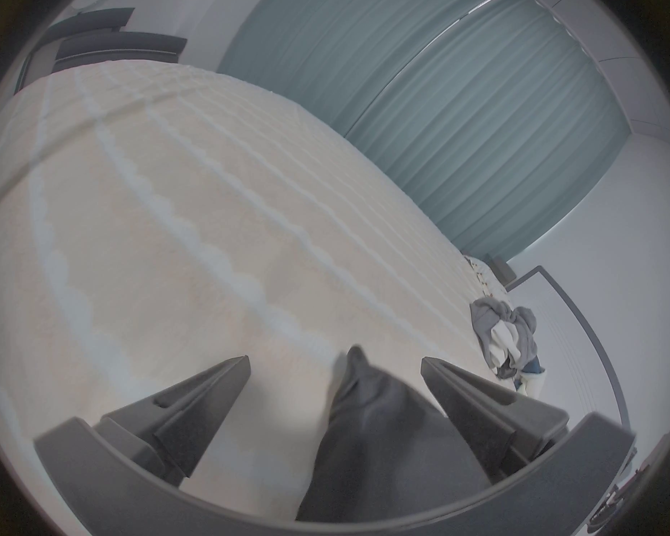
1. Estimate the real-world distance between point (405,133) and point (440,162).
32 cm
2. depth from camera for point (305,256)
15 cm
3. So is point (289,292) further from the camera than 5 cm, would you say?
Yes
